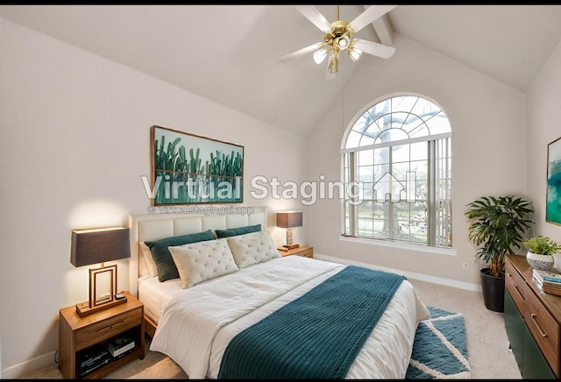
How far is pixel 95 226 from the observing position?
2256mm

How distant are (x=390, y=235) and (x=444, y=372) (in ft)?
8.47

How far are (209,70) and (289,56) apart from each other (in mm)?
1004

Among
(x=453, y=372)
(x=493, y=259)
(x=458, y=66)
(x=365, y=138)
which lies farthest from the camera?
(x=365, y=138)

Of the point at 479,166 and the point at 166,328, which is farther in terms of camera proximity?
the point at 479,166

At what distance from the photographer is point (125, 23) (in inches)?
85.7

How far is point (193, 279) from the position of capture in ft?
7.41

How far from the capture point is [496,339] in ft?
7.56

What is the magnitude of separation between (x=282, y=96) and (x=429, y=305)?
3.41m

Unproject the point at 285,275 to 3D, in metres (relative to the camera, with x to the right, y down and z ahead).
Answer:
(0.05, 0.84, 2.51)

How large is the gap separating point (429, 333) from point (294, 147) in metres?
3.38

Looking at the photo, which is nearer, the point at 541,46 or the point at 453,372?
the point at 453,372

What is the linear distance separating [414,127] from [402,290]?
2790mm

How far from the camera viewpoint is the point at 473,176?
343 centimetres

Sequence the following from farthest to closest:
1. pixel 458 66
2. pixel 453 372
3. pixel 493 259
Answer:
1. pixel 458 66
2. pixel 493 259
3. pixel 453 372

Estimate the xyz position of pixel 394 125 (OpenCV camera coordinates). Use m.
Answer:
(1.89, -1.08, 4.17)

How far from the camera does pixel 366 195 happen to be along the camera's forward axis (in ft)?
14.9

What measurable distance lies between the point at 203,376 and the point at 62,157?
2018 millimetres

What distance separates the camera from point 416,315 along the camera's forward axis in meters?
2.32

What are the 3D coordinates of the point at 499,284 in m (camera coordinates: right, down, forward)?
(2.41, 1.03, 2.78)

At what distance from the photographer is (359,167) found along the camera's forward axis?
15.1 ft

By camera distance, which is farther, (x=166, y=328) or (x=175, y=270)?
(x=175, y=270)

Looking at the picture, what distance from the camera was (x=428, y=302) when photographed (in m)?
3.07
